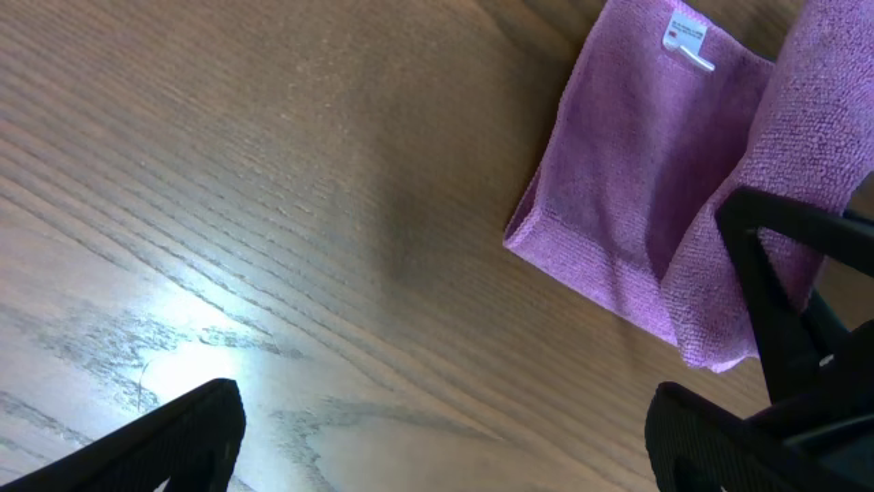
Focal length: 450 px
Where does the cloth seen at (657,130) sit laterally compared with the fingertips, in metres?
0.107m to the right.
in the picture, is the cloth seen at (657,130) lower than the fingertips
No.
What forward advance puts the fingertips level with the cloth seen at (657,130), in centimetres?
14.8cm.
